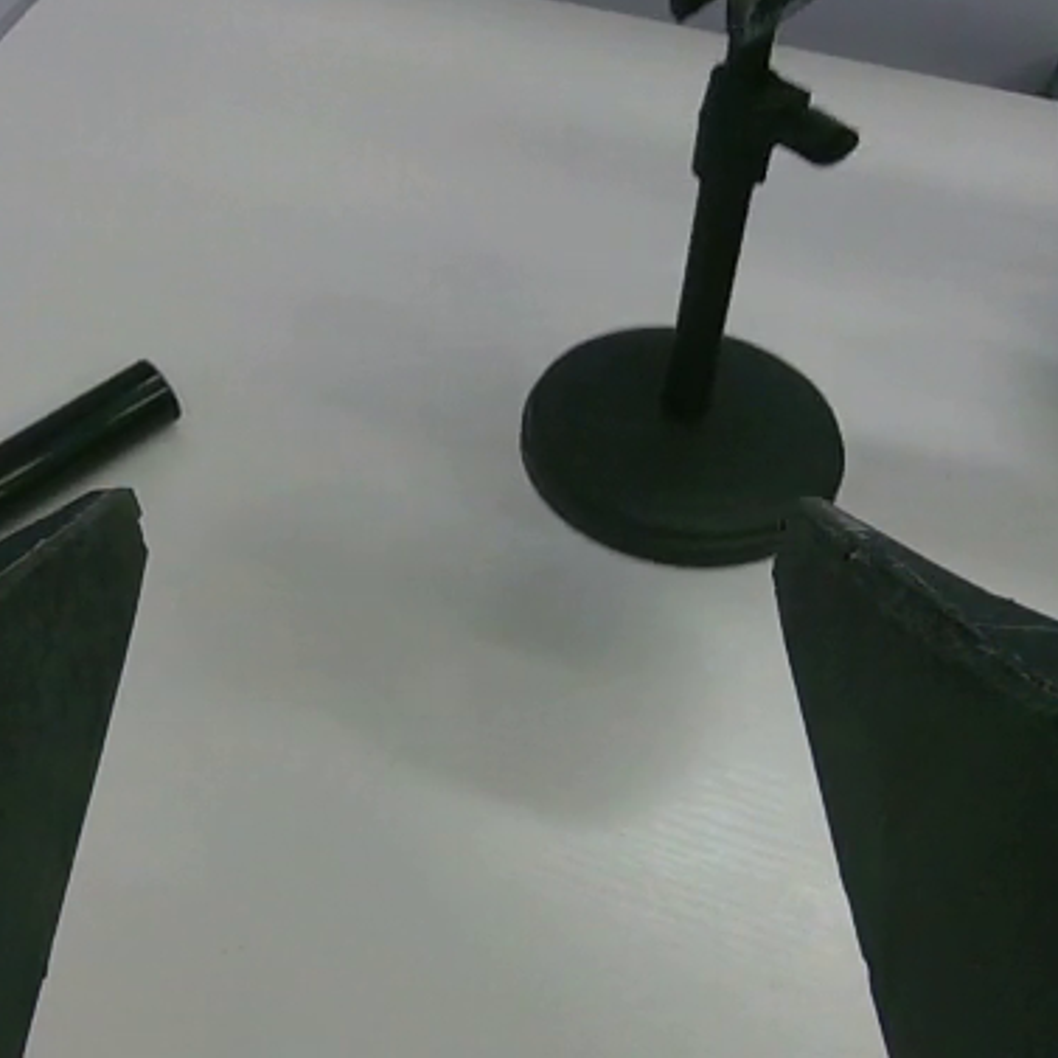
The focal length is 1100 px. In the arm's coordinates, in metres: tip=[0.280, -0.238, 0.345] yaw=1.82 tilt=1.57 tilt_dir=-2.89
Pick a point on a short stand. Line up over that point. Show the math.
Short stand: pixel (694, 470)
Where the gripper would land: (478, 1008)
Error right in the image ≈ 0.080 m
Error up in the image ≈ 0.146 m
Image right, in the arm's axes = (cos(yaw), sin(yaw)) = (cos(1.82), sin(1.82)) = (-0.247, 0.969)
Image up, in the arm's axes = (-sin(yaw), cos(yaw)) = (-0.969, -0.247)
Move = error right * image right + error up * image up = 0.080 * (-0.247, 0.969) + 0.146 * (-0.969, -0.247) = (-0.161, 0.041) m
Target = tip + move = (0.280, -0.238) + (-0.161, 0.041) = (0.119, -0.197) m
Length of the move = sqrt((-0.161)^2 + 0.041^2) = 0.166 m
Already lined up (within 0.02 m)? 0.166 >= 0.02, so no
